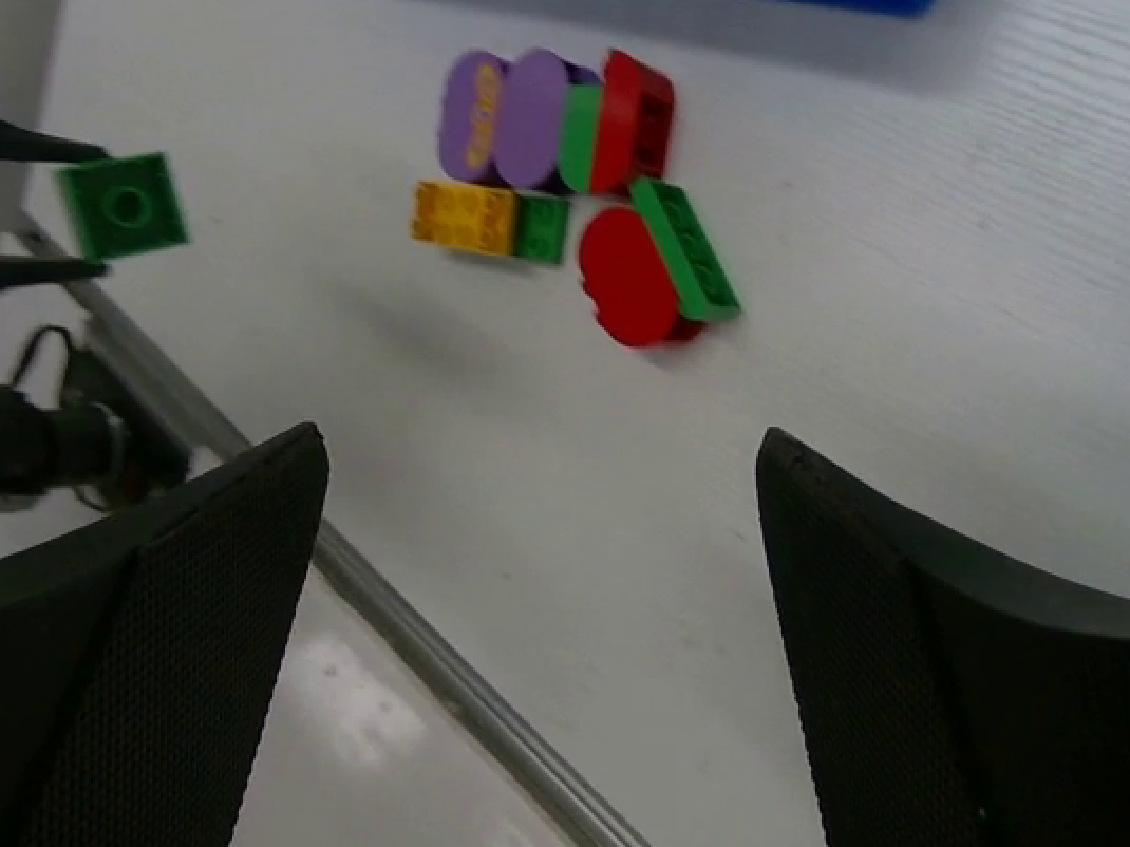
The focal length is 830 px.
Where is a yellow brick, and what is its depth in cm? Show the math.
Position in the image: (474, 218)
Edge pixels: (461, 248), (469, 187)
Size in pixels = √((469 − 461)² + (248 − 187)²) = 62 px
Physical size ≈ 3.0 cm
Distance = focal length × physical size ÷ size in pixels = 830 × 3.0 ÷ 62 = 40.2 cm
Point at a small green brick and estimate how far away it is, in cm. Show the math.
Position in the image: (543, 218)
Edge pixels: (537, 260), (546, 197)
Size in pixels = √((546 − 537)² + (260 − 197)²) = 64 px
Physical size ≈ 3.1 cm
Distance = focal length × physical size ÷ size in pixels = 830 × 3.1 ÷ 64 = 40.2 cm
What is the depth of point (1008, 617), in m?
0.067
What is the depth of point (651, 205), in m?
0.345
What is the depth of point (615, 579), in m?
0.395
